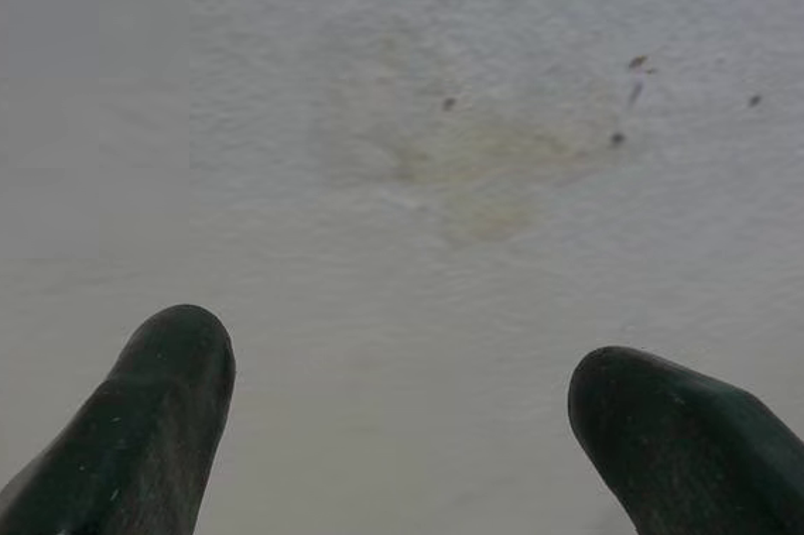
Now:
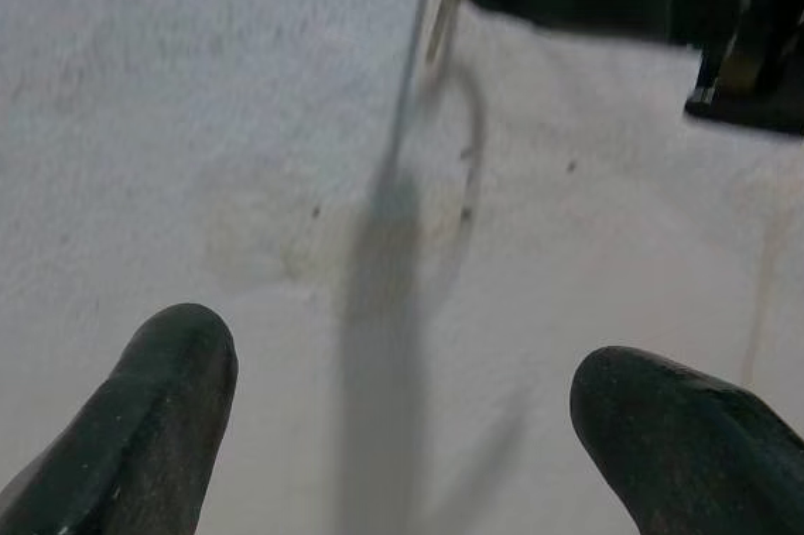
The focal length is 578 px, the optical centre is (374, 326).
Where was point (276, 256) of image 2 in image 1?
[391, 150]
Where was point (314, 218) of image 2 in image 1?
[445, 110]
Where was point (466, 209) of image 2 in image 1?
[620, 133]
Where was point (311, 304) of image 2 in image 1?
[417, 216]
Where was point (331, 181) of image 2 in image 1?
[474, 67]
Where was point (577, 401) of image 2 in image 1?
on the gripper
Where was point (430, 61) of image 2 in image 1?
out of view
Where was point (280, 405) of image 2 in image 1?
[357, 329]
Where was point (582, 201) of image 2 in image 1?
[757, 146]
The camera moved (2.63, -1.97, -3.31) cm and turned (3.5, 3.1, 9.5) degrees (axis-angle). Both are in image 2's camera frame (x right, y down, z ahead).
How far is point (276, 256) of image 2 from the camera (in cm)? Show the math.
In image 1: (391, 150)
Lens distortion: small
Without the rotation = (391, 150) rotated by (-3.5, -3.1, -9.5) degrees = (334, 190)
Shift in y = 190 - 256 = -66 px
Pixels from centre = 190 - 326 = -136 px
Depth = (focal length · move down - pixels from centre · move ahead) / shift = (578 · (-1.97) - (-136) · (-3.31)) / (-66) = (-1138.66 - 450.16) / (-66) = -1588.82 / (-66) = 24.1 cm
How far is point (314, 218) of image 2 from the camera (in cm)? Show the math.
In image 1: (445, 110)
Lens distortion: small
Without the rotation = (445, 110) rotated by (-3.5, -3.1, -9.5) degrees = (380, 144)
Shift in y = 144 - 218 = -74 px
Pixels from centre = 144 - 326 = -182 px
Depth = (focal length · move down - pixels from centre · move ahead) / shift = (578 · (-1.97) - (-182) · (-3.31)) / (-74) = (-1138.66 - 602.42) / (-74) = -1741.08 / (-74) = 23.5 cm
